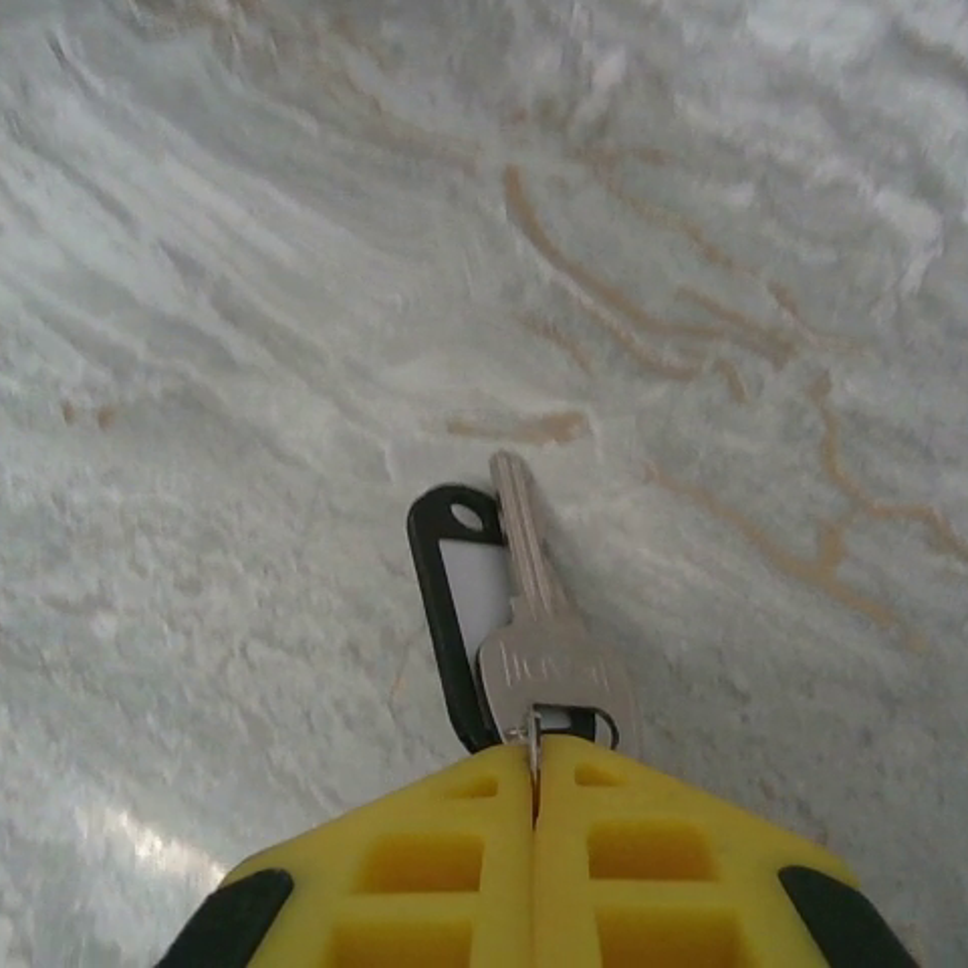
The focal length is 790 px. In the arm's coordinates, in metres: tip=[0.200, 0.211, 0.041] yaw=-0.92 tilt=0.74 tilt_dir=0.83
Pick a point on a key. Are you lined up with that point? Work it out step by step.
Key: pixel (537, 614)
Going straight down, the gripper lands at: (562, 769)
Error right in the image ~ -0.002 m
Error up in the image ~ 0.022 m
Image right, in the arm's axes = (cos(yaw), sin(yaw)) = (cos(-0.92), sin(-0.92)) = (0.606, -0.796)
Image up, in the arm's axes = (-sin(yaw), cos(yaw)) = (0.796, 0.606)
Move = error right * image right + error up * image up = -0.002 * (0.606, -0.796) + 0.022 * (0.796, 0.606) = (0.016, 0.015) m
Goal = tip + move = (0.200, 0.211) + (0.016, 0.015) = (0.216, 0.226) m
Length of the move = sqrt(0.016**2 + 0.015**2) = 0.022 m
Lined up (within 0.02 m)? 0.022 >= 0.02, so no
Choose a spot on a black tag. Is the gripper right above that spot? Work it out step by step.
Black tag: pixel (448, 595)
Going straight down, the gripper lands at: (562, 769)
Error right in the image ~ -0.015 m
Error up in the image ~ 0.025 m
Image right, in the arm's axes = (cos(yaw), sin(yaw)) = (cos(-0.92), sin(-0.92)) = (0.606, -0.796)
Image up, in the arm's axes = (-sin(yaw), cos(yaw)) = (0.796, 0.606)
Move = error right * image right + error up * image up = -0.015 * (0.606, -0.796) + 0.025 * (0.796, 0.606) = (0.011, 0.027) m
Goal = tip + move = (0.200, 0.211) + (0.011, 0.027) = (0.211, 0.238) m
Length of the move = sqrt(0.011**2 + 0.027**2) = 0.029 m
Lined up (within 0.02 m)? 0.029 >= 0.02, so no
